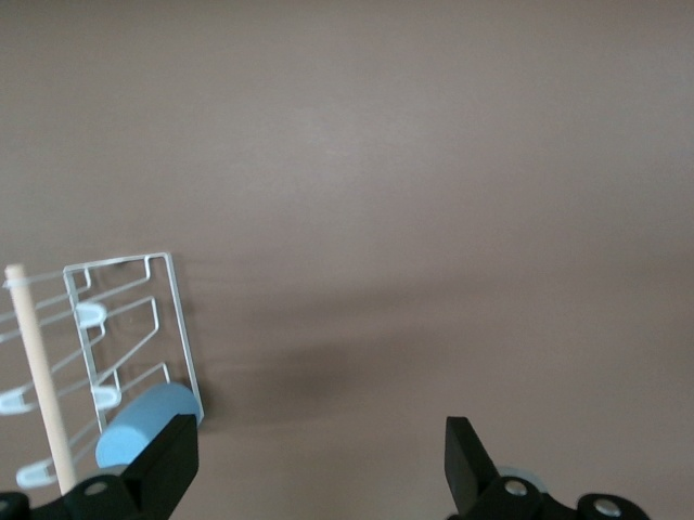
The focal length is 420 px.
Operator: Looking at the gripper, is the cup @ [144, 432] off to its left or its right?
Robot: left
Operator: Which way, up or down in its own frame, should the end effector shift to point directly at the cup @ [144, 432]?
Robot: Down
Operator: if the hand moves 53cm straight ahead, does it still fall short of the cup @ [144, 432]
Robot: No
